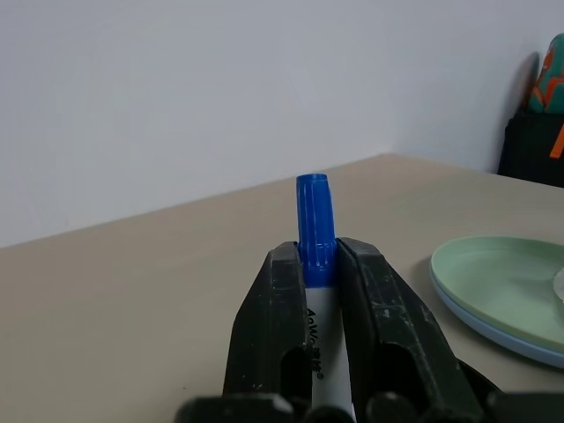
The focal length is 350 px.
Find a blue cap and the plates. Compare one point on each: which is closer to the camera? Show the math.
Blue cap: at (315, 220), depth ~ 9.7 cm
Plates: at (501, 291), depth ~ 33.7 cm
Depths: 9.7 < 33.7
Closer: blue cap
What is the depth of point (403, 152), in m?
0.884
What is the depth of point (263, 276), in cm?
7.7
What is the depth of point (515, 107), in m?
1.093
